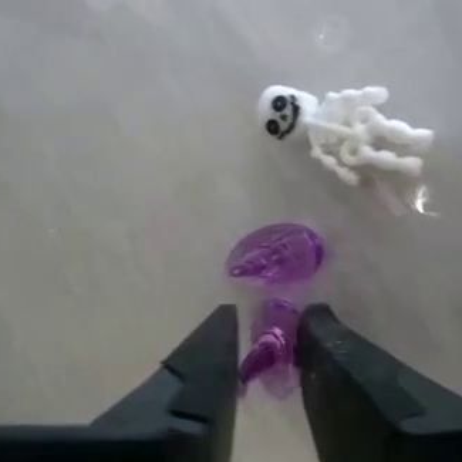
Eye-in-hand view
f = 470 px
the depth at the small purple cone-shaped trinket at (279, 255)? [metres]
about 0.10 m
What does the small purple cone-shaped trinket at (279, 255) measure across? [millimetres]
about 13 mm
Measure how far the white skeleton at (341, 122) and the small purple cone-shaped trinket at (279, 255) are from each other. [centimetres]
about 3 cm
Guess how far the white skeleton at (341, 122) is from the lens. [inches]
about 3 in
